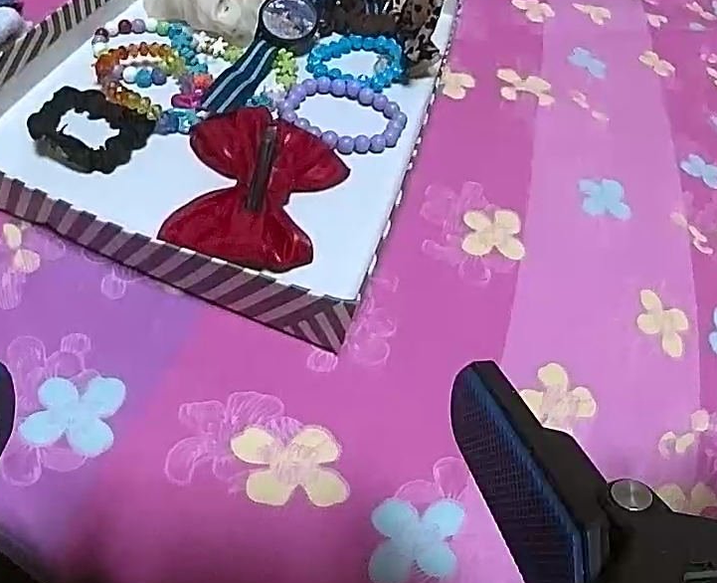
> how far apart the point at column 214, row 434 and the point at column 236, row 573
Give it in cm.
Close to 5.5 centimeters.
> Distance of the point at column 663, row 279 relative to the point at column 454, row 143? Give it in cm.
About 14.9 centimeters, straight-line.
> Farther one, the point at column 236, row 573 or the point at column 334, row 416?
The point at column 334, row 416 is further away.
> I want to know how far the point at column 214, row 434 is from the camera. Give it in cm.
About 22.4 centimeters.
